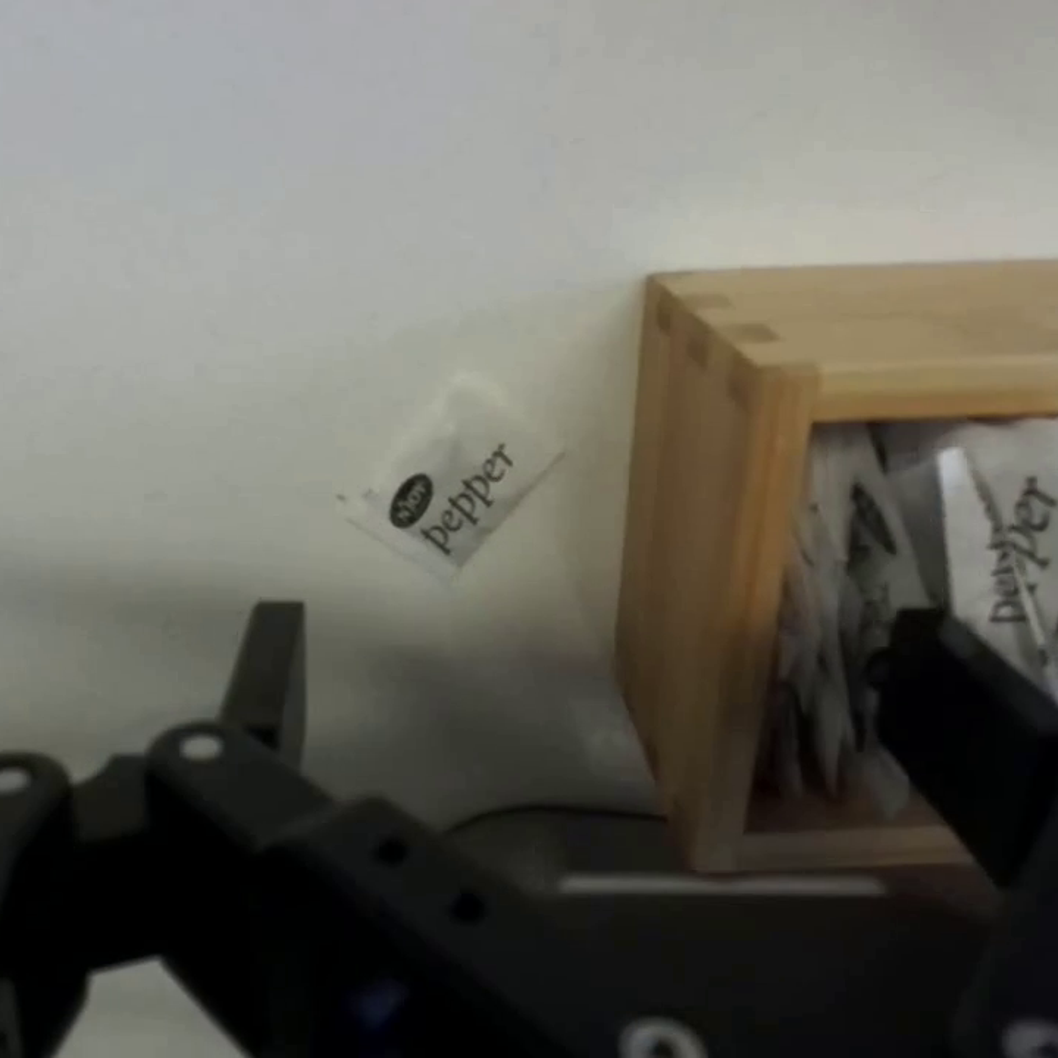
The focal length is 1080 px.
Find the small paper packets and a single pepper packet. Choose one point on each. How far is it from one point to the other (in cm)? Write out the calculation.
Small paper packets: at (1011, 544), depth ≈ 14.1 cm
Single pepper packet: at (451, 491), depth ≈ 21.6 cm
Offset across the image ≈ 6.9 cm
Depth offset = 21.6 - 14.1 = 7.5 cm
Straight-line distance = sqrt(offset across the image^2 + depth offset^2) = sqrt(6.9^2 + 7.5^2) = 10.2 cm
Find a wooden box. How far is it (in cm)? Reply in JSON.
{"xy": [704, 557], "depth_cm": 16.8}
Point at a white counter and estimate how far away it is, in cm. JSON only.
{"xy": [27, 221], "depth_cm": 19.0}
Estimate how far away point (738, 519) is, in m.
0.154
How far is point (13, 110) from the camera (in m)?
0.182
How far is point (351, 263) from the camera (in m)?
0.195
